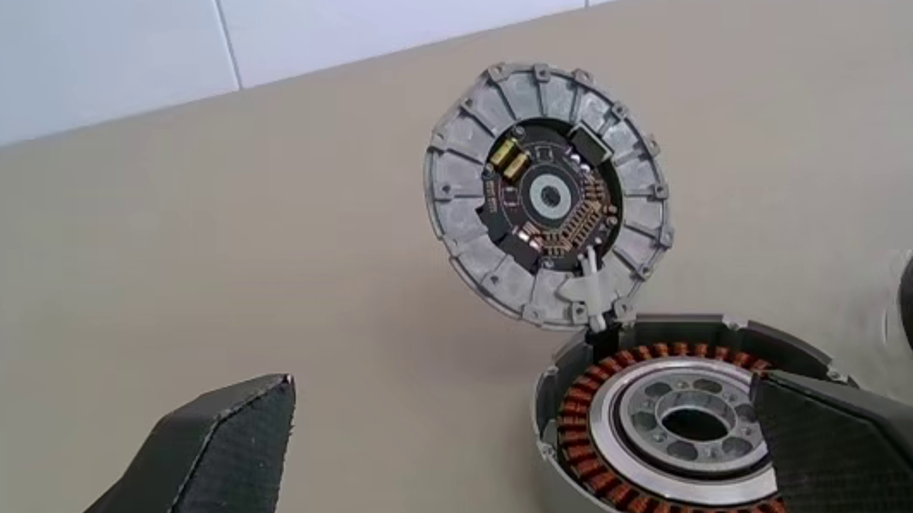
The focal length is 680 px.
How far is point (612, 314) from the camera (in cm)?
22.1
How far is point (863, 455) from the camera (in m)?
0.075
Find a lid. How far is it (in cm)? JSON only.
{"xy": [544, 185], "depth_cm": 22.4}
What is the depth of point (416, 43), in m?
0.698
